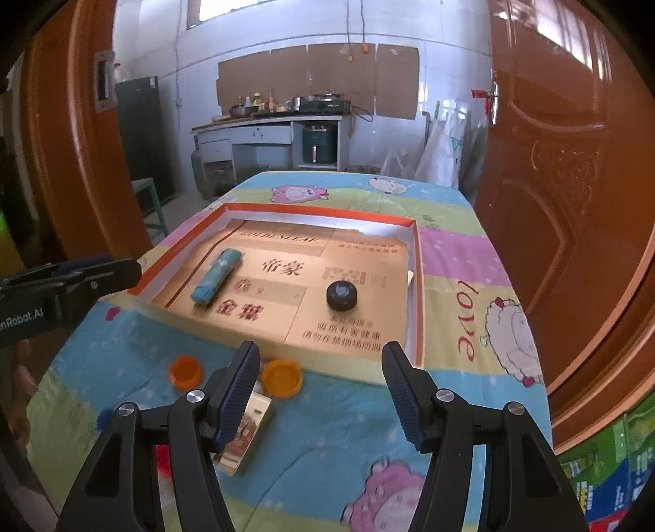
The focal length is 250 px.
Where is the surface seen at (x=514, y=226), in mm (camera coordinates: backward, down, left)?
(-600, -164, -588)

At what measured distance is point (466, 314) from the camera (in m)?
0.233

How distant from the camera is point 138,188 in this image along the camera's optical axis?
115.4 centimetres

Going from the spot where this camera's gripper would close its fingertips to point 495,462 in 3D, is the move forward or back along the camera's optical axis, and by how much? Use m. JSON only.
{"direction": "back", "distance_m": 0.081}

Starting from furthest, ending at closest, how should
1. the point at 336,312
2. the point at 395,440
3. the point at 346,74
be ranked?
the point at 346,74, the point at 336,312, the point at 395,440

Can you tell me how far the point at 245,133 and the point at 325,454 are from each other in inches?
74.85

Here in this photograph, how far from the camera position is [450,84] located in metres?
1.348

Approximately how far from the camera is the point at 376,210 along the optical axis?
41.7 cm

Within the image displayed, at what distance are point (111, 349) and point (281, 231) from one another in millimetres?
276

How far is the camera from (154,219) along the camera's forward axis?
75.09 inches

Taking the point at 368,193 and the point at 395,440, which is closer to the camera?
the point at 395,440

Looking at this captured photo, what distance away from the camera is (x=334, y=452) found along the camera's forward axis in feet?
0.463

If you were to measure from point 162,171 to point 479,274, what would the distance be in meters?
2.984

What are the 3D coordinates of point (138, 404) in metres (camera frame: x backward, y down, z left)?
(-0.157, 0.108, 0.160)

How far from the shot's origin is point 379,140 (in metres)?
1.769

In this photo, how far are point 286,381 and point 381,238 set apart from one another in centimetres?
23.0

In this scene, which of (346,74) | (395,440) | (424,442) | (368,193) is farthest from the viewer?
(346,74)

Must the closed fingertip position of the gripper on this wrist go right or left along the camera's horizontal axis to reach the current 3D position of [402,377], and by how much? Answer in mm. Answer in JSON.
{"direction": "right", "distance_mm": 28}

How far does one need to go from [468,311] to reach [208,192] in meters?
2.284

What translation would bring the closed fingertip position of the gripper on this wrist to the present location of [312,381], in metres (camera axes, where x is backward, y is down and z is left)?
(-0.055, 0.042, 0.010)

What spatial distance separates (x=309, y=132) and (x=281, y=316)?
5.578ft

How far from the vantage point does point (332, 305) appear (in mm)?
237

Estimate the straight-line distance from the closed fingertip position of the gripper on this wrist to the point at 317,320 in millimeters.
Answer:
102

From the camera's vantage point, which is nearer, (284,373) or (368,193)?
(284,373)

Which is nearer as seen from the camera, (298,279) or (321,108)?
(298,279)

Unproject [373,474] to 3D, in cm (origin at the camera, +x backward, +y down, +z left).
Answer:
(-12.7, 12.7, -3.3)

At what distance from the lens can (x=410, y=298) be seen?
0.807ft
